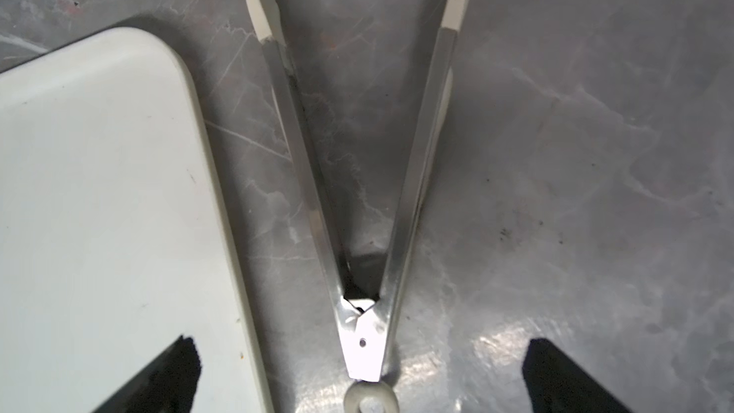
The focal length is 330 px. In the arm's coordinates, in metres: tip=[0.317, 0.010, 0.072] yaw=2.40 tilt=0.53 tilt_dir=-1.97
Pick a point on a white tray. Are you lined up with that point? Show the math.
White tray: at (47, 253)
Where the gripper would land: (376, 299)
Offset right in the image ≈ -0.178 m
Offset up in the image ≈ 0.009 m
Image right, in the arm's axes = (cos(yaw), sin(yaw)) = (cos(2.40), sin(2.40)) = (-0.737, 0.675)
Image up, in the arm's axes = (-sin(yaw), cos(yaw)) = (-0.675, -0.737)
Move = offset right × image right + offset up × image up = -0.178 × (-0.737, 0.675) + 0.009 × (-0.675, -0.737) = (0.125, -0.127) m
New position = tip + move = (0.317, 0.010) + (0.125, -0.127) = (0.442, -0.117) m
Length of the move = √(0.125² + (-0.127)²) = 0.178 m
Lined up (within 0.02 m)? 0.178 ≥ 0.02, so no
